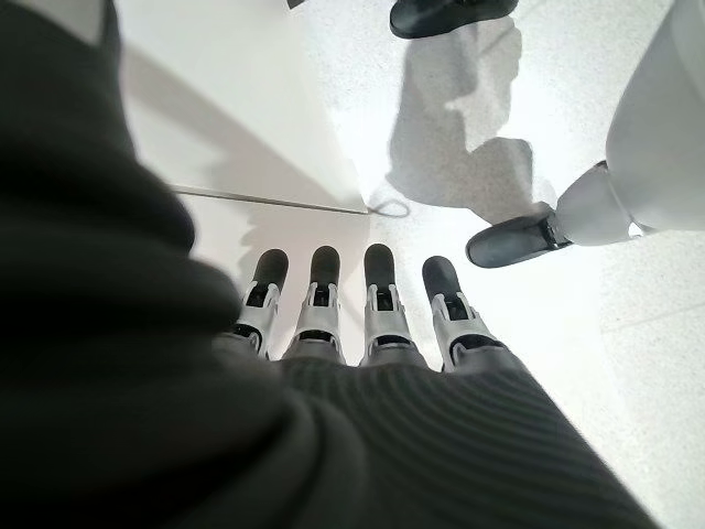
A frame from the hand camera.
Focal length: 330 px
Looking through the camera, pixel (511,30) is about 44.8 centimetres away.
Pixel (570,324) sits 48.3 centimetres from the camera.
Seen from the camera, of pixel (321,71) and pixel (513,29) the further one is pixel (321,71).
